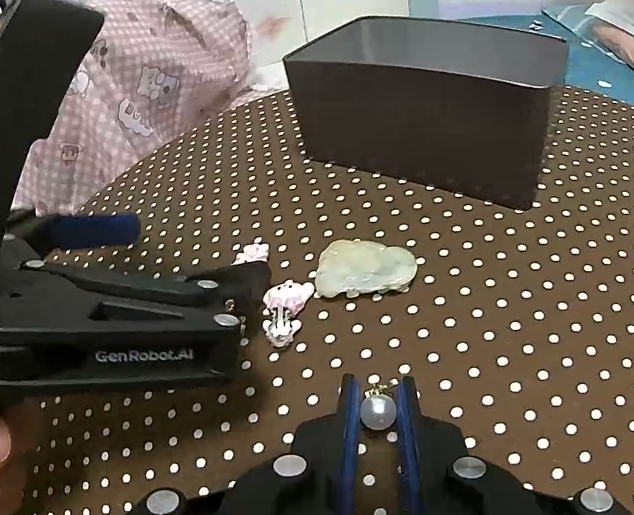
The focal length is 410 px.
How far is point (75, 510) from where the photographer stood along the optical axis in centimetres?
12.8

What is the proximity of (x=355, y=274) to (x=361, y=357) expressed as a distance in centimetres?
3.6

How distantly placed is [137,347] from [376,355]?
0.287 feet

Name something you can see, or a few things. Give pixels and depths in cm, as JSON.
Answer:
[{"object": "white pearl earring", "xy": [379, 410], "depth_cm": 12.5}]

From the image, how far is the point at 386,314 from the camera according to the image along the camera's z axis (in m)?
0.165

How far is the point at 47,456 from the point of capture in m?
0.148

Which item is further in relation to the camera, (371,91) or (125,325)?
(371,91)

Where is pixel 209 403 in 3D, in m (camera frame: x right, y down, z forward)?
(-0.044, 0.057, 0.154)

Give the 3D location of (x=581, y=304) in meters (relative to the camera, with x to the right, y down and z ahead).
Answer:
(0.109, 0.019, 0.146)

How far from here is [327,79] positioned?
0.671ft

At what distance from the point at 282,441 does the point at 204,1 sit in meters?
1.156

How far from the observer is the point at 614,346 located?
128mm

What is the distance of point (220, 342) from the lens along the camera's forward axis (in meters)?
0.121

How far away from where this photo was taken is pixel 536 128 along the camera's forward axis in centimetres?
15.6

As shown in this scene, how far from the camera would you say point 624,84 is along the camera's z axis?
83.4 centimetres

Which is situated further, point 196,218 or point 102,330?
point 196,218

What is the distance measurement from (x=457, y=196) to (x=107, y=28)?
784mm

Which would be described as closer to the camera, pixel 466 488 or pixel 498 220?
pixel 466 488
